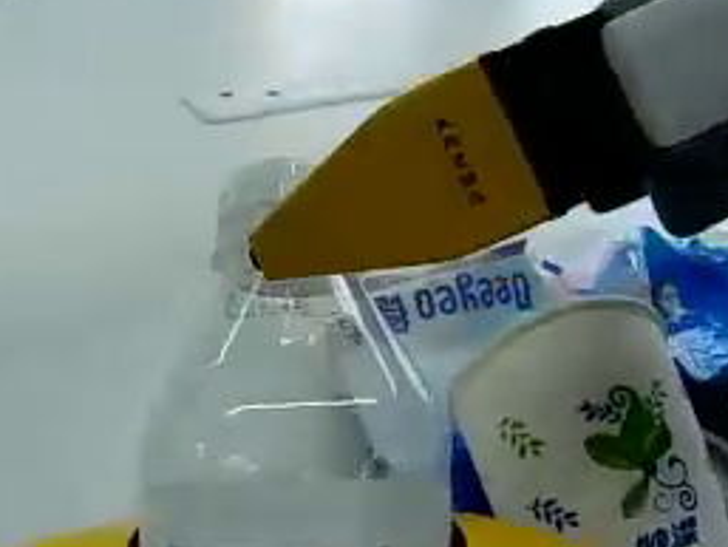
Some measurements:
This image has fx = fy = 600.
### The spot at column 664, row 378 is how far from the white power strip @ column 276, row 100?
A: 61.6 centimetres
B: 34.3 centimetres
B

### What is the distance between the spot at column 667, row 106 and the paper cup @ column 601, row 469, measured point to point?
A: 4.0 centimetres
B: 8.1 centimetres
B

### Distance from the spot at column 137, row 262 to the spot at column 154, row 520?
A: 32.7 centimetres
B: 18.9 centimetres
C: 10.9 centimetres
B

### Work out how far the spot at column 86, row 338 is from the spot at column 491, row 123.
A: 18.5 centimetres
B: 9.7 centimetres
A

